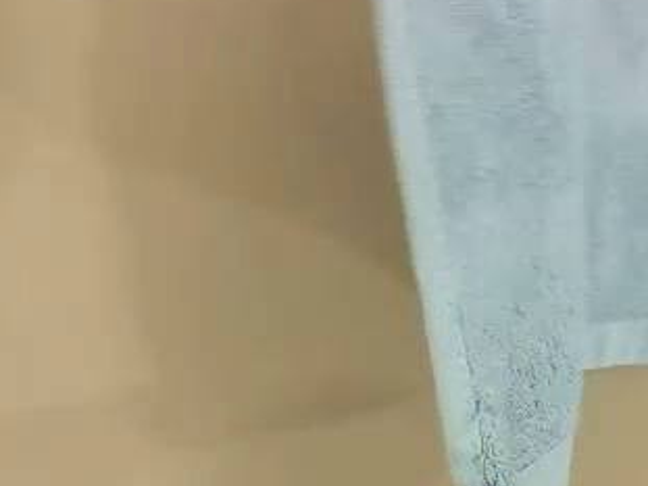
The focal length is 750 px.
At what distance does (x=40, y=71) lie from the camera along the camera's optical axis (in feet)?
0.738

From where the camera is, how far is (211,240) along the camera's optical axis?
0.784 feet

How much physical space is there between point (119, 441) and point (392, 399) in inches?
3.90

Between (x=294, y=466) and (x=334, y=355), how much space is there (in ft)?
0.149

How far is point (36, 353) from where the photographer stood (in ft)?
0.821

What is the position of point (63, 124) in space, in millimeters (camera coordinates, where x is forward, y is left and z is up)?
(229, 83, 39)

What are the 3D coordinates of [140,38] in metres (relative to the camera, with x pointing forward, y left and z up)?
(0.222, 0.057, 0.063)

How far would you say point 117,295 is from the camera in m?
0.244

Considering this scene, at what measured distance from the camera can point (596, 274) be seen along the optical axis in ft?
0.789

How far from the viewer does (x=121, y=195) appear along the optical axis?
23.5cm

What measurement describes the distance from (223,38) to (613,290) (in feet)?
0.494

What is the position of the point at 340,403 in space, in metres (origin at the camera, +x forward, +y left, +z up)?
(0.254, -0.005, -0.054)

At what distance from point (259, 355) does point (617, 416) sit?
0.131m

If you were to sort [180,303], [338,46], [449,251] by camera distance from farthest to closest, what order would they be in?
[180,303]
[338,46]
[449,251]

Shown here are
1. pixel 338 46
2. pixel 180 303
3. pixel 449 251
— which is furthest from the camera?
pixel 180 303

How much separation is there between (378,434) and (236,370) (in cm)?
5.4

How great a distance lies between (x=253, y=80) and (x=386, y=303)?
0.083 meters

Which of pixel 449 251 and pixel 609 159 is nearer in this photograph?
pixel 449 251

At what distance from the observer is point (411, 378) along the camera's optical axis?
0.826 feet

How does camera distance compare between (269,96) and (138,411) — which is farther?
(138,411)

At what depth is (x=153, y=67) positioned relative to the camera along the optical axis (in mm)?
225

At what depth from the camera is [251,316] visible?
246 millimetres

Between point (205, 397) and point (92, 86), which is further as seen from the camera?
point (205, 397)
